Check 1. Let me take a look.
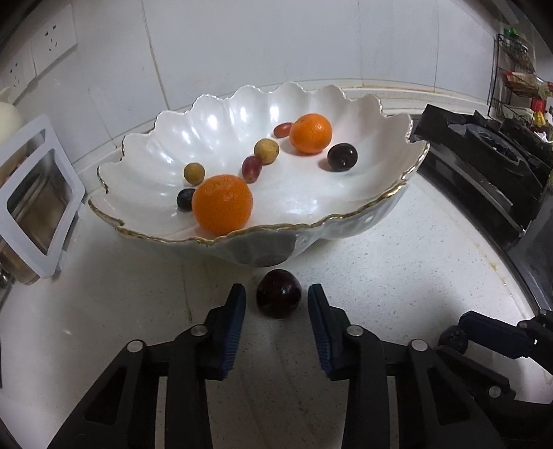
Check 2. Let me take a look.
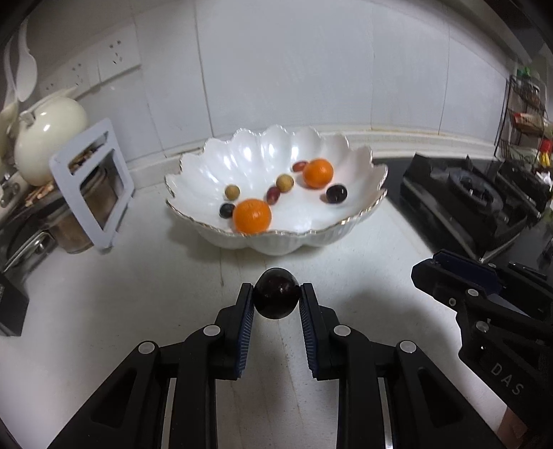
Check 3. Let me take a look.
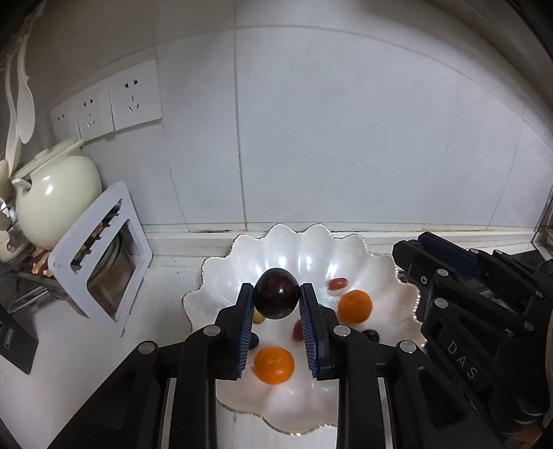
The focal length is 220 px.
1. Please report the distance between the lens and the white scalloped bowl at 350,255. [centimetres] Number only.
32.3
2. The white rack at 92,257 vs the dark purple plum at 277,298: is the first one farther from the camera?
Yes.
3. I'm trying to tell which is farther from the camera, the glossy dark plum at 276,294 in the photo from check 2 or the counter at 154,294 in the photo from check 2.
counter
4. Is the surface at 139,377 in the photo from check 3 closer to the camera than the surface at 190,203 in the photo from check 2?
Yes.
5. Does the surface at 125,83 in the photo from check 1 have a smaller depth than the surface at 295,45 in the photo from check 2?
Yes.
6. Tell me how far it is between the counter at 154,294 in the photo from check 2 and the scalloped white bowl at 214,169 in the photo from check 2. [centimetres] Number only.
21.0
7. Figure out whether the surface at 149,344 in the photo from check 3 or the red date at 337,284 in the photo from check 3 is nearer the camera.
surface at 149,344 in the photo from check 3
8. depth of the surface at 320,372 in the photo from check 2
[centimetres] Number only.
6.3
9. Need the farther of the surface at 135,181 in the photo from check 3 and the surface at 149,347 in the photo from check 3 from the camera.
surface at 135,181 in the photo from check 3
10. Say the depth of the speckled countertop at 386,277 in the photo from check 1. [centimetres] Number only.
13.3
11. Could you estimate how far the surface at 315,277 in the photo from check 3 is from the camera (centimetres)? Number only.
32.8
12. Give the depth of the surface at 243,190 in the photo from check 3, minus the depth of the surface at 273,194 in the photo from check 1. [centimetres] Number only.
13.4
